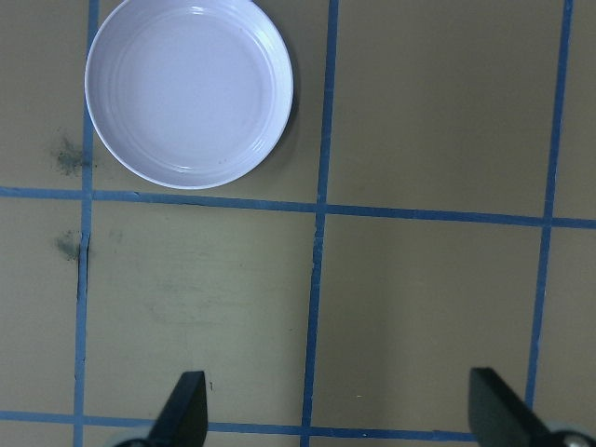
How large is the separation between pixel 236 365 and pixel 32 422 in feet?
0.73

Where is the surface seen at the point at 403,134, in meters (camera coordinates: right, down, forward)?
(0.103, -0.089, 0.444)

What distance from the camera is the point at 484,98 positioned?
44.4 cm

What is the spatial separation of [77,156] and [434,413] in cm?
45.9

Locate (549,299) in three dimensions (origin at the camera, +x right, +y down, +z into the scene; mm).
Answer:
(263, 84, 458)

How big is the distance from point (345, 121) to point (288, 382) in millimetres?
279

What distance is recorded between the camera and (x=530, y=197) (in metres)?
0.45

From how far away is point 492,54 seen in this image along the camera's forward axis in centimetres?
44.1

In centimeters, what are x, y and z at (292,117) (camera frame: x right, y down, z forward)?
(-1.1, -10.5, 43.9)

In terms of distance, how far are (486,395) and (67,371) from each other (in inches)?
17.73

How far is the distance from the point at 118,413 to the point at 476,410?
42.5 cm

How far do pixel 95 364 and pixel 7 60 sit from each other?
32.2cm

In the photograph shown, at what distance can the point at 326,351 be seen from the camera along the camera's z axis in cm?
45.4

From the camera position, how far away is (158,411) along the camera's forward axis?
0.45 meters

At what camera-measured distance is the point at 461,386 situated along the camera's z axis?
0.46 metres

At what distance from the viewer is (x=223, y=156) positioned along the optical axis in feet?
1.43

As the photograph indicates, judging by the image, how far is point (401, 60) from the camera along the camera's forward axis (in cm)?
43.9

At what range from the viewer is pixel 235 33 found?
16.88 inches
